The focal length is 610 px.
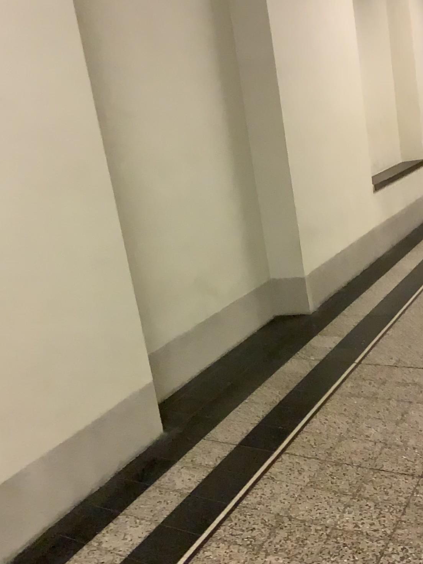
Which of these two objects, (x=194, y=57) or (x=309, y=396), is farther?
(x=194, y=57)

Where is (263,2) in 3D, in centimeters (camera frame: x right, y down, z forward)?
(35, -190, 409)

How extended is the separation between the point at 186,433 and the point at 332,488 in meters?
0.91

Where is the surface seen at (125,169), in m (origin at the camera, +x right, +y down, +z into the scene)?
(-0.47, -0.61, 3.32)

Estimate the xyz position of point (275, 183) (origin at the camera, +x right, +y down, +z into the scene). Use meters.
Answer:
(0.46, -0.71, 4.42)

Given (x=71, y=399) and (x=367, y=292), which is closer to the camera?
(x=71, y=399)

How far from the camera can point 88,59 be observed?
3.09m

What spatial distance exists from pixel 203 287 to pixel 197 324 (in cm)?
25

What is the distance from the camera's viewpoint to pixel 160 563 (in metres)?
2.19

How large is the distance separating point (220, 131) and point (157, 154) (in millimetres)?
748

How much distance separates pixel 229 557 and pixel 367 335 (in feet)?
7.02

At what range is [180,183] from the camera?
3733 mm

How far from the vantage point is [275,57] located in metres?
4.19

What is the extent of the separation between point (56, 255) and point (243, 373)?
5.19 feet

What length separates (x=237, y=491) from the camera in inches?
100

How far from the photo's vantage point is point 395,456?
258 cm

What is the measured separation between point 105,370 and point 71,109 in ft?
3.88

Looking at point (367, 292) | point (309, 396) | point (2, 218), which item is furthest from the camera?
point (367, 292)

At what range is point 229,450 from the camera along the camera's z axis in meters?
2.88

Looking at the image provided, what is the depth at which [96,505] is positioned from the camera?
262 centimetres

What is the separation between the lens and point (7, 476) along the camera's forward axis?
237 centimetres

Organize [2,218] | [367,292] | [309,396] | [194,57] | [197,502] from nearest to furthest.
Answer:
[2,218], [197,502], [309,396], [194,57], [367,292]
